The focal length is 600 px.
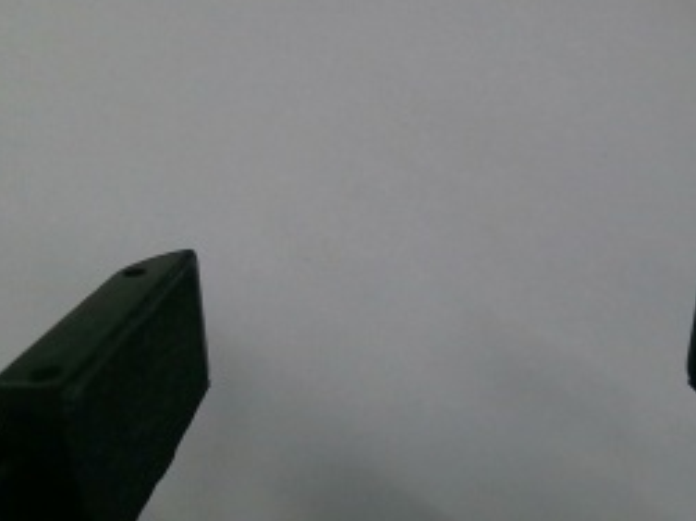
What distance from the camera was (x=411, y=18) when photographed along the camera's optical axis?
0.251 meters

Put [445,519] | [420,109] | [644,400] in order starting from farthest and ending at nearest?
1. [420,109]
2. [644,400]
3. [445,519]

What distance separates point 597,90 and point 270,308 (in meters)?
0.175

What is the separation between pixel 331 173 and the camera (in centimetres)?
18.7

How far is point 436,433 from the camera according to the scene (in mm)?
142

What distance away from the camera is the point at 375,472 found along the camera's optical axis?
13.4 centimetres

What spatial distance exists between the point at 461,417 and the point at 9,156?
0.138 metres

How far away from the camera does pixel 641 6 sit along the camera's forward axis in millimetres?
302

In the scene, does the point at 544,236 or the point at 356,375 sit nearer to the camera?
the point at 356,375

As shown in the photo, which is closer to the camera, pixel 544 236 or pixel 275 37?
pixel 544 236

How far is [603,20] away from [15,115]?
0.257 meters

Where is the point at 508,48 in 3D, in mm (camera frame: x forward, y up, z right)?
(251, 91, 70)

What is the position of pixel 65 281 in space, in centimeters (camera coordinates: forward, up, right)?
(14.9, -0.5, -6.7)

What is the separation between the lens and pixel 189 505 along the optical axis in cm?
12.4

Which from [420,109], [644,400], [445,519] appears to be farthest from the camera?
[420,109]

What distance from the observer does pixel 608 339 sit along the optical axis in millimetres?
166

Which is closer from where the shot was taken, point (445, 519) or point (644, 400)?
point (445, 519)

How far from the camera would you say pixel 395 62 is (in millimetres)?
229

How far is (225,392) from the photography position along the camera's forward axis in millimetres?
139

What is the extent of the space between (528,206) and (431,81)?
66 mm

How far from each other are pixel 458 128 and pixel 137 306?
15.8 cm

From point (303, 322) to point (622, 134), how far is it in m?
0.155

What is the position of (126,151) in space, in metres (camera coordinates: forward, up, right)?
(0.177, 0.032, -0.063)
